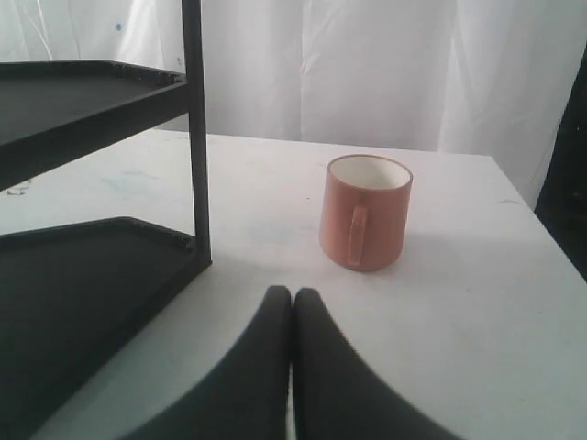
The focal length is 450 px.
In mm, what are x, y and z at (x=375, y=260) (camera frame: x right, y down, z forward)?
(80, 57, 433)

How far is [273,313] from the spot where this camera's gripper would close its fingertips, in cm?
2.2

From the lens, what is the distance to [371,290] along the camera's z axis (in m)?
0.418

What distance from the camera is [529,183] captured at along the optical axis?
2.711 ft

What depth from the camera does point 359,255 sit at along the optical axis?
422 mm

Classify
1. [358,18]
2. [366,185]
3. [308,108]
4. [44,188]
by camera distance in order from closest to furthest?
1. [366,185]
2. [44,188]
3. [358,18]
4. [308,108]

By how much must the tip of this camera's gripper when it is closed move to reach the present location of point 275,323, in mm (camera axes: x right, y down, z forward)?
(-3, -6, -25)

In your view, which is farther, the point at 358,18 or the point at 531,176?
the point at 531,176

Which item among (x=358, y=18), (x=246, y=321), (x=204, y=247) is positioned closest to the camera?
(x=246, y=321)

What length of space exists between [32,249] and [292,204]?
0.909ft

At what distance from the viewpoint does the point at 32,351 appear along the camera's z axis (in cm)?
32.1

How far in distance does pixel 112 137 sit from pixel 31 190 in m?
0.349

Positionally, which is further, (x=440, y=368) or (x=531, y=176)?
(x=531, y=176)

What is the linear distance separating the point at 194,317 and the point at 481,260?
0.294 metres

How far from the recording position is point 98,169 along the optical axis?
62.1 centimetres

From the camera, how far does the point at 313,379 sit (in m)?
0.077

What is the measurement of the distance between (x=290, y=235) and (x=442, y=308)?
0.173 meters

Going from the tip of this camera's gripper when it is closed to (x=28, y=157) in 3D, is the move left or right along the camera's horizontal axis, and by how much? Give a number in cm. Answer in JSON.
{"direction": "left", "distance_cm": 13.3}

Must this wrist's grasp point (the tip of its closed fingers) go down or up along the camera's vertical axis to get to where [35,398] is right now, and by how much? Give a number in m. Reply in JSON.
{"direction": "down", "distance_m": 0.090}

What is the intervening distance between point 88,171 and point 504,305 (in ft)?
1.725

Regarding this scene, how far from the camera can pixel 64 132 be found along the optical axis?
249 millimetres

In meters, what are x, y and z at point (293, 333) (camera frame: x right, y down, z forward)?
(0.000, 0.029, 0.098)

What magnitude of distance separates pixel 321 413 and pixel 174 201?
510 millimetres

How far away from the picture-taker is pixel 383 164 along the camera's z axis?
462 mm

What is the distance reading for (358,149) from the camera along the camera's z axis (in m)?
0.729

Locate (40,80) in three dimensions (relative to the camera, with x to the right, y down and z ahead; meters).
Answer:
(-0.198, -0.095, 0.359)
